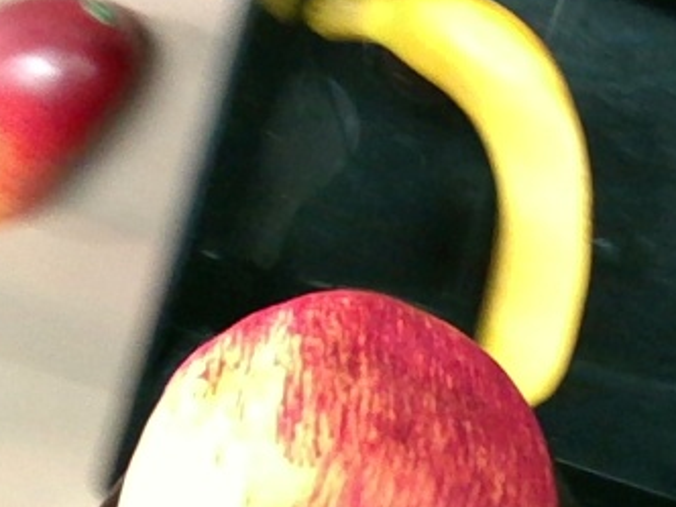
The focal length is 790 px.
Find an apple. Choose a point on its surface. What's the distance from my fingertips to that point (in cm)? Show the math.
Where the fingertips would meet: pixel (349, 472), depth ≈ 16.4 cm
Apple: pixel (341, 481), depth ≈ 9.7 cm
Forward = object depth − fingertip depth = 9.7 − 16.4 = -6.7 cm
Right of the fingertips ≈ 0.3 cm
Down from the fingertips ≈ -2.4 cm
Straight-line distance = √(forward² + right² + down²) = √((-6.7)² + 0.3² + (-2.4)²) = 7.1 cm
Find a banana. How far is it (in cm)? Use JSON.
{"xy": [463, 41], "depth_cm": 27.5}
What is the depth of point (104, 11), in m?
0.293
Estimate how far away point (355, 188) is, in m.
0.338
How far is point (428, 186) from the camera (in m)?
0.336
